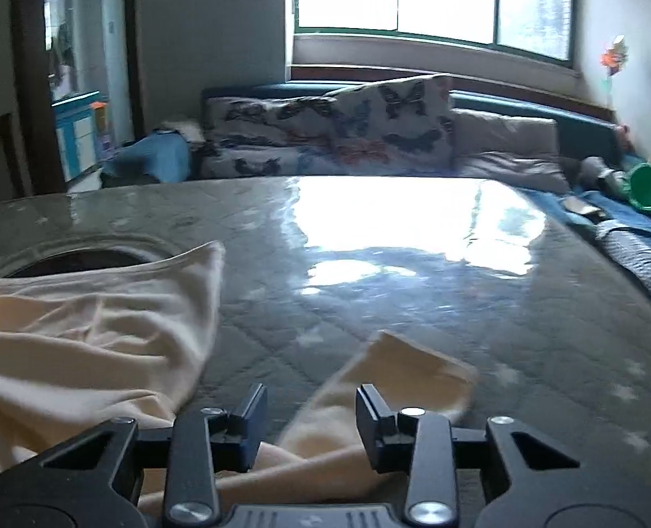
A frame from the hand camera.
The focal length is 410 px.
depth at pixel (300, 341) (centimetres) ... 29
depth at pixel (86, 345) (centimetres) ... 24
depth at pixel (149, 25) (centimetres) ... 172
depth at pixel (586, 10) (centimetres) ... 209
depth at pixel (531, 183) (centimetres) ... 166
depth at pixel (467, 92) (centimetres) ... 199
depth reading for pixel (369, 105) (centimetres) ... 174
